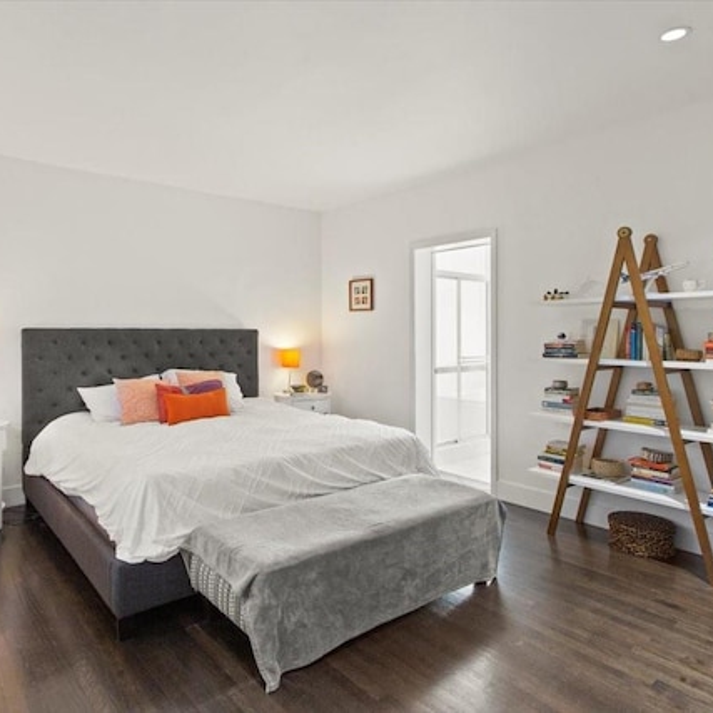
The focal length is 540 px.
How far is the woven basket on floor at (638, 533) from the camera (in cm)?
318.8
